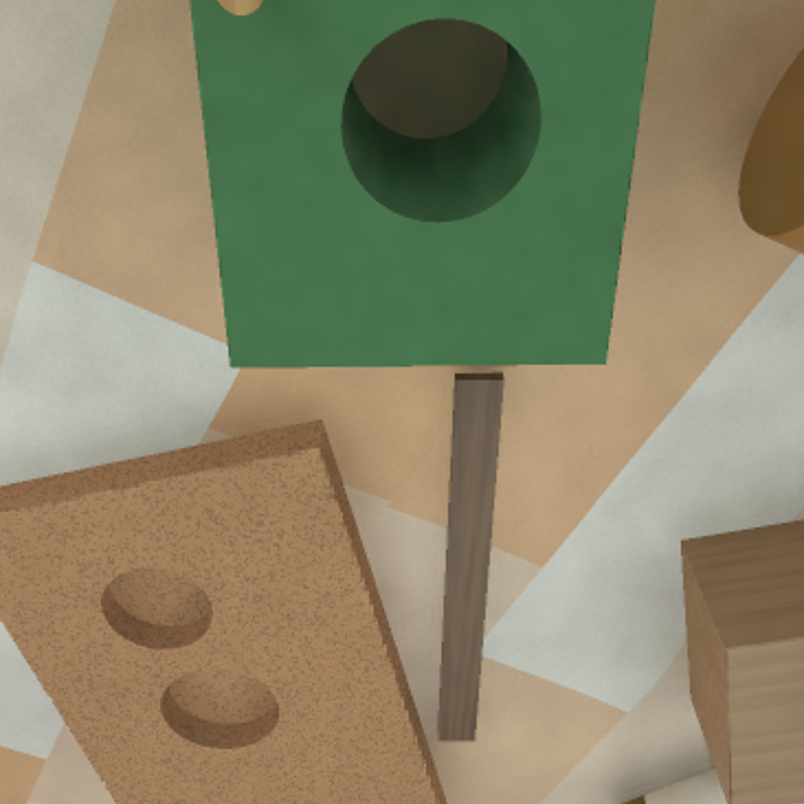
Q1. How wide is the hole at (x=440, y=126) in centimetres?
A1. 3.1 centimetres

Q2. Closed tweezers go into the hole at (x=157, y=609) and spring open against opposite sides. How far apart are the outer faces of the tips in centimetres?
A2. 2.9 centimetres

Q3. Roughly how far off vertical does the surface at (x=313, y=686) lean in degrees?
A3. 90°

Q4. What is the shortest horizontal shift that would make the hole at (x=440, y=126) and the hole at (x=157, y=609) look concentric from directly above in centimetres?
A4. 15.1 centimetres

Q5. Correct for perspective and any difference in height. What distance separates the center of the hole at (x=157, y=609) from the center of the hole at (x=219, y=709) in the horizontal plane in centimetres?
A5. 4.1 centimetres

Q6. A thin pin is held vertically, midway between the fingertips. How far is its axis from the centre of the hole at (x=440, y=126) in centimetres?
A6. 4.6 centimetres

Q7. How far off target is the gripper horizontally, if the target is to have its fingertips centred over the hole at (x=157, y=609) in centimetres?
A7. 10.6 centimetres

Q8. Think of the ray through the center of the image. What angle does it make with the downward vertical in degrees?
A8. 31°

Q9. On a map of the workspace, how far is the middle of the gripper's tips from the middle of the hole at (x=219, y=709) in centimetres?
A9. 13.6 centimetres

